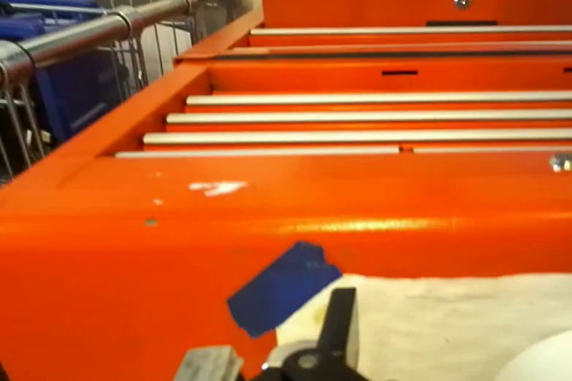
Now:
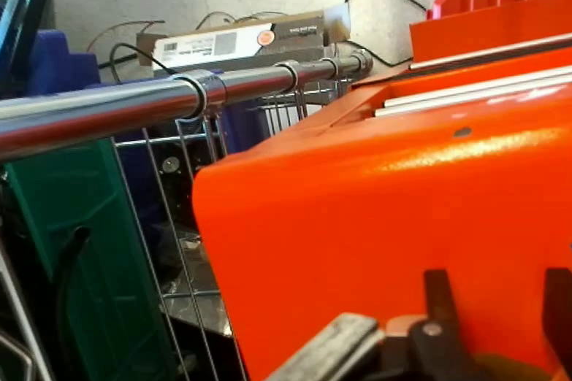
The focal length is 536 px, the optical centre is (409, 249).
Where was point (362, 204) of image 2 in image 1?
[78, 260]
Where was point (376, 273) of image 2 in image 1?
[92, 302]
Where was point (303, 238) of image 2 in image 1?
[35, 275]
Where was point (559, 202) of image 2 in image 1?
[214, 275]
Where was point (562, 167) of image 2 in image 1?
[214, 256]
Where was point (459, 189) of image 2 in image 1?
[147, 259]
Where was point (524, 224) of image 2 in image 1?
[193, 285]
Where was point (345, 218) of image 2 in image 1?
[65, 266]
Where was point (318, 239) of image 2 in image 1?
[47, 277]
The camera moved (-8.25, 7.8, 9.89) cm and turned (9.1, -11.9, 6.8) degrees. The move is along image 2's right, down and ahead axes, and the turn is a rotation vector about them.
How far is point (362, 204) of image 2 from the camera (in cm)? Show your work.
Same point in image 1: (78, 260)
Lens distortion: small
Corrected for the turn = (78, 260) rotated by (-9.1, 11.9, -6.8) degrees = (219, 371)
Shift in y = 371 - 204 = 167 px
Pixels from centre = 371 - 249 = 122 px
Depth = (focal length * move down - pixels from centre * move ahead) / shift = (536 * 7.8 - 122 * 9.89) / 167 = (4180.8 - 1206.58) / 167 = 2974.22 / 167 = 17.8 cm
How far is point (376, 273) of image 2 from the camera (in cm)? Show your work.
Same point in image 1: (92, 302)
Lens distortion: small
Corrected for the turn = (92, 302) rotated by (-9.1, 11.9, -6.8) degrees = (233, 410)
Shift in x = 233 - 376 = -143 px
Pixels from centre = 233 - 409 = -176 px
Depth = (focal length * move right - pixels from centre * move ahead) / shift = (536 * (-8.25) - (-176) * 9.89) / (-143) = (-4422 - (-1740.64)) / (-143) = -2681.36 / (-143) = 18.8 cm
